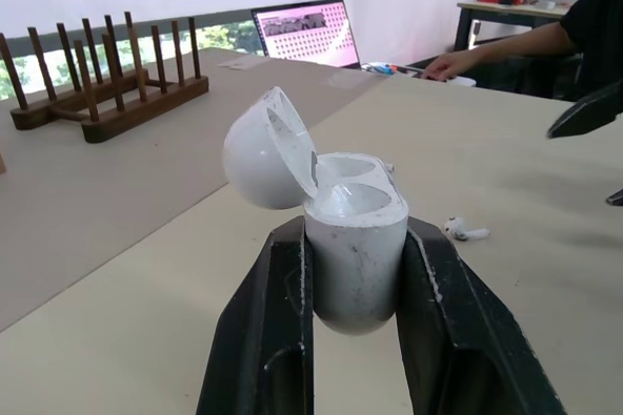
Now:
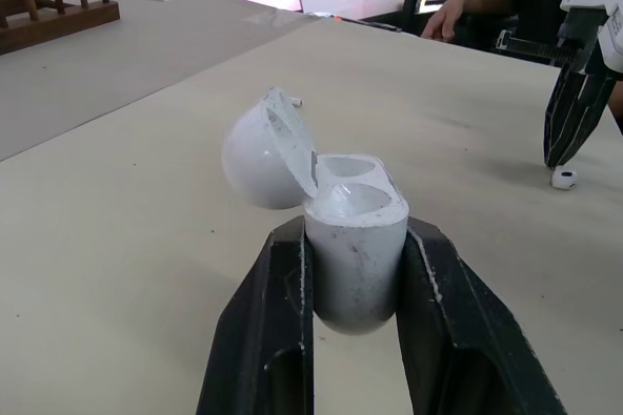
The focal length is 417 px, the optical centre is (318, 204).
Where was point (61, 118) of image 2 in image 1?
[182, 194]
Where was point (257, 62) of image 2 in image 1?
[340, 127]
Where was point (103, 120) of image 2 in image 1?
[218, 195]
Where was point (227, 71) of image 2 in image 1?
[315, 138]
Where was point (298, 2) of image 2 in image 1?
[355, 57]
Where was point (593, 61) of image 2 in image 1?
out of view
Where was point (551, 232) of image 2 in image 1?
out of view
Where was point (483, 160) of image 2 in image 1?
[582, 221]
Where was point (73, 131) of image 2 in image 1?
[195, 207]
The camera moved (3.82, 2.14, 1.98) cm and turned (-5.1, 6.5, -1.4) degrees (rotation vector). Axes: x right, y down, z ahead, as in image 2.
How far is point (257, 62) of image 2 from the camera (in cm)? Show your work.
In image 1: (340, 127)
Lens distortion: small
With the camera's turn undone = (340, 127) rotated by (5.1, -6.5, 1.4) degrees = (295, 88)
Disparity in x = 295 − 257 = 38 px
Pixels from centre = 295 − 318 = -23 px
Depth = (focal length × move right − pixels from centre × move ahead) / disparity = (417 × 3.82 − (-23) × 1.98) / 38 = (1592.94 − (-45.54)) / 38 = 1638.48 / 38 = 43.1 cm
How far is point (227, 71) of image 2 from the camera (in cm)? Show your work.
In image 1: (315, 138)
Lens distortion: small
With the camera's turn undone = (315, 138) rotated by (5.1, -6.5, 1.4) degrees = (269, 98)
Disparity in x = 269 − 227 = 42 px
Pixels from centre = 269 − 318 = -49 px
Depth = (focal length × move right − pixels from centre × move ahead) / disparity = (417 × 3.82 − (-49) × 1.98) / 42 = (1592.94 − (-97.02)) / 42 = 1689.96 / 42 = 40.2 cm
